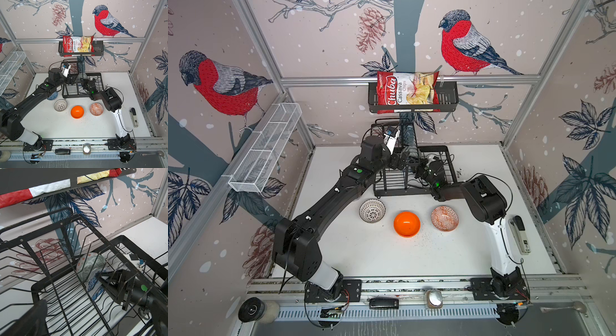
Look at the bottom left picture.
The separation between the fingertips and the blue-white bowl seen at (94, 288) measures 26 cm.
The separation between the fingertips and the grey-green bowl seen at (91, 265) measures 26 cm.
